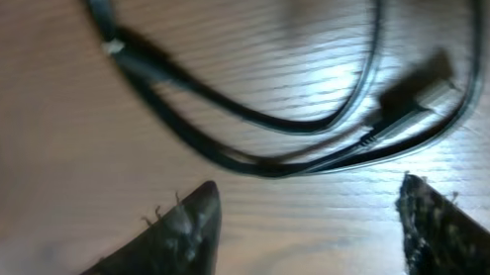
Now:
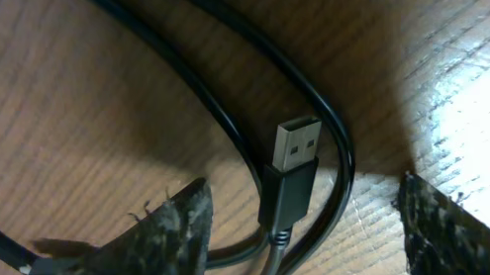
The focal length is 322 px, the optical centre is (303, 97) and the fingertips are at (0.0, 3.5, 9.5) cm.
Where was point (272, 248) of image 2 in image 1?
[354, 145]
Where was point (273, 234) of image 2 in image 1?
[372, 138]
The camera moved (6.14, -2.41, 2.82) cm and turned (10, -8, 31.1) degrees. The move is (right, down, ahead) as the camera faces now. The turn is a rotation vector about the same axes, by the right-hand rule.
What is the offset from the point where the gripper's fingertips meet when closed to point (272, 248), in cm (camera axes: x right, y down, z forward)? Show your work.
Same point in image 1: (354, 145)
Lens distortion: small
Corrected for the turn = (354, 145) rotated by (-10, 8, -31.1) degrees = (437, 156)
Parallax in x = 437 - 272 = 165 px
Pixels from centre = 437 - 303 = 134 px
Depth = (focal length * move right - pixels from centre * move ahead) / parallax = (322 * 6.14 - 134 * 2.82) / 165 = (1977.08 - 377.88) / 165 = 1599.2 / 165 = 9.7 cm
Right of the camera = (x - centre x) * depth / focal length = (272 - 303) * 9.7 / 322 = -0.9 cm
Down from the camera = (y - centre y) * depth / focal length = (248 - 97) * 9.7 / 322 = 4.5 cm
From the fingertips = (right, down, depth) - fingertips = (-0.9, 4.5, 9.7) - (0.0, 3.5, 9.5) = (-0.9, 1.0, 0.2) cm
If I closed now, would that point be between the fingertips? maybe
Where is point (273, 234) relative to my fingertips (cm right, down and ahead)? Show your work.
Same point in image 1: (372, 138)
Lens distortion: small
Corrected for the turn = (372, 138) rotated by (-10, 8, -31.1) degrees = (449, 139)
Parallax in x = 449 - 273 = 176 px
Pixels from centre = 449 - 303 = 146 px
Depth = (focal length * move right - pixels from centre * move ahead) / parallax = (322 * 6.14 - 146 * 2.82) / 176 = (1977.08 - 411.72) / 176 = 1565.36 / 176 = 8.9 cm
Right of the camera = (x - centre x) * depth / focal length = (273 - 303) * 8.9 / 322 = -0.8 cm
Down from the camera = (y - centre y) * depth / focal length = (234 - 97) * 8.9 / 322 = 3.8 cm
From the fingertips = (right, down, depth) - fingertips = (-0.8, 3.8, 8.9) - (0.0, 3.5, 9.5) = (-0.8, 0.3, -0.6) cm
If I closed now, would that point be between the fingertips? yes
